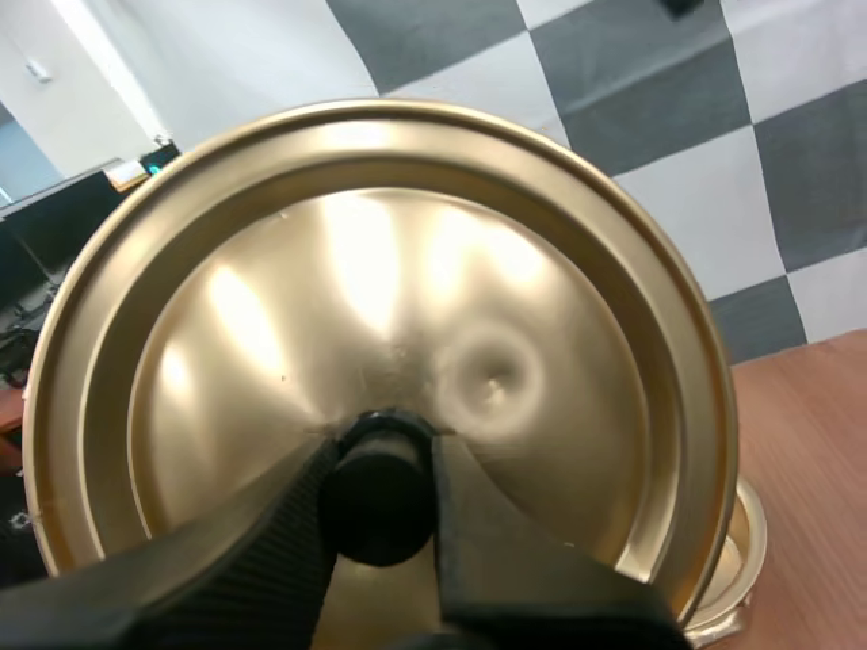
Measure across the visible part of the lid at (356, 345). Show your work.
Actual span ≈ 18.3 cm
Edges: (47, 322), (727, 374)
Span in pixels = sqrt((727 - 47)^2 + (374 - 322)^2) = 682 px
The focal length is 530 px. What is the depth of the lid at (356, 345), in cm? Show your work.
Depth = focal length * actual span / span in pixels = 530 * 18.3 / 682 = 14.2 cm
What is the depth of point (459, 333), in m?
0.15
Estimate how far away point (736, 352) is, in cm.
57.4
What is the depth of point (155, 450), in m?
0.15
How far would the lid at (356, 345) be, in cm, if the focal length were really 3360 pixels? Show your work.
Depth = focal length * actual span / span in pixels = 3360 * 18.3 / 682 = 90.2 cm
